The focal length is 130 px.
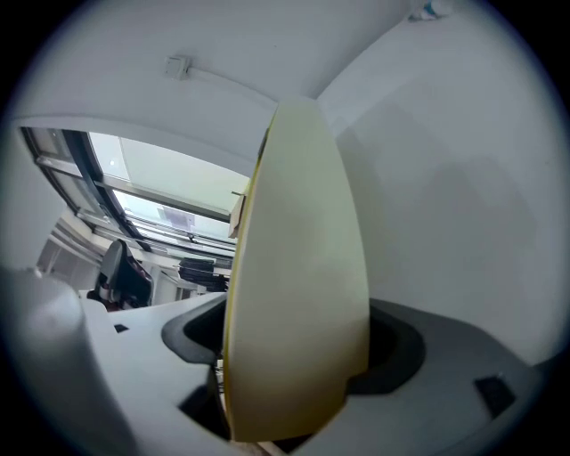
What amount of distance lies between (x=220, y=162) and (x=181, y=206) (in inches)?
45.12

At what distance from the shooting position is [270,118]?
44.7 cm

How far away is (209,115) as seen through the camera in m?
0.406

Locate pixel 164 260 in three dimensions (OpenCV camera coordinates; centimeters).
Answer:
(-318.5, 84.4, 274.1)

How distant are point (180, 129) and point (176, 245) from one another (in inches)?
105.74

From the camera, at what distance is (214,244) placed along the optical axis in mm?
2245

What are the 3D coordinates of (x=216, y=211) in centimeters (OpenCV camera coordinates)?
(-84.7, -20.2, 152.0)

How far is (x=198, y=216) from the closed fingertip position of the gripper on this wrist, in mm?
1879

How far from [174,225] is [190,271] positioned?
96.4cm

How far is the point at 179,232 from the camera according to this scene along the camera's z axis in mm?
1874

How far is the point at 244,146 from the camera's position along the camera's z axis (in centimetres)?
55.0

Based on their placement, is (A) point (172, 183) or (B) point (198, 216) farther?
(B) point (198, 216)

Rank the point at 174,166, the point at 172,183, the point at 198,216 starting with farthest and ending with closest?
1. the point at 198,216
2. the point at 172,183
3. the point at 174,166

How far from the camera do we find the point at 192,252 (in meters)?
2.460

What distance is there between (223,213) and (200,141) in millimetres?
1153

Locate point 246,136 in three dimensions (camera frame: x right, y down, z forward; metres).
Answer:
(-0.177, -0.401, 0.510)

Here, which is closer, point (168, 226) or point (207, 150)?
point (207, 150)

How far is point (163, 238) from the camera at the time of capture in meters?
2.071

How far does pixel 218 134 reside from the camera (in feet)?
1.583

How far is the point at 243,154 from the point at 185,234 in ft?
6.698

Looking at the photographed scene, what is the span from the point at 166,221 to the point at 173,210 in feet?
1.282

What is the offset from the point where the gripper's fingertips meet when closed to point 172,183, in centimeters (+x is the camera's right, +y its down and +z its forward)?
(-114.5, -49.9, 97.3)

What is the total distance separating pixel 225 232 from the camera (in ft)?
6.430

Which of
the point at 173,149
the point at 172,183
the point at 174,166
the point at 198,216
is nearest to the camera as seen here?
the point at 173,149
